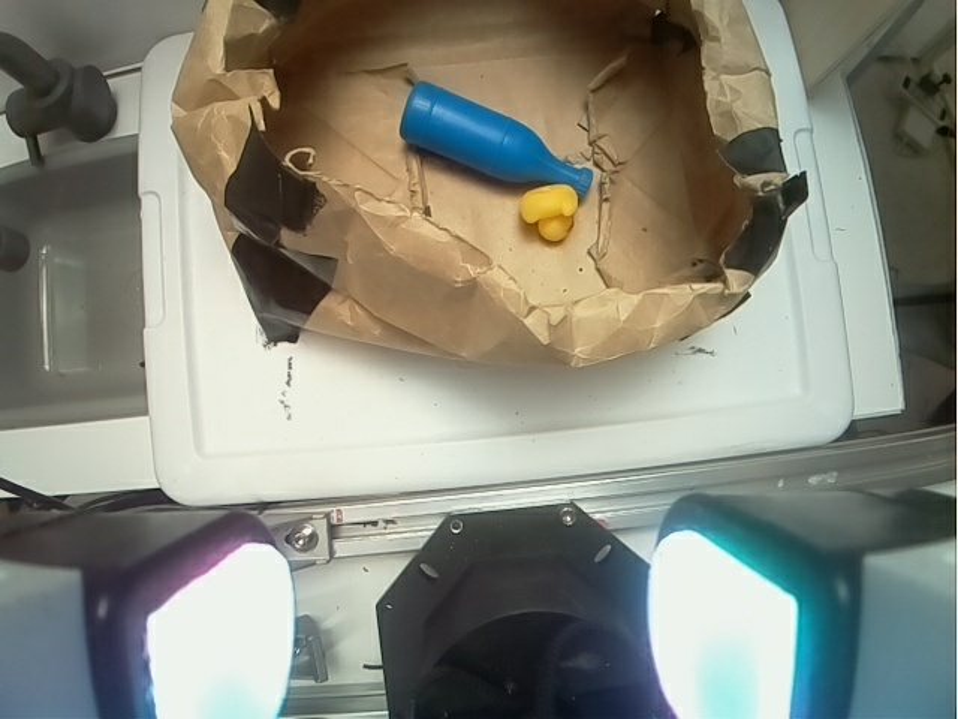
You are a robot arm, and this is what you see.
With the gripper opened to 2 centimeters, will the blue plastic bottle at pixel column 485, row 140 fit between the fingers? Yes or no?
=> no
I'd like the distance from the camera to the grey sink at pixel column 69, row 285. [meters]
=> 0.294 meters
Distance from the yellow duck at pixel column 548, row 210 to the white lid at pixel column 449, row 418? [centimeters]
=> 12.8 centimeters
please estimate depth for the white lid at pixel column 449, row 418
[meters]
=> 0.280 meters
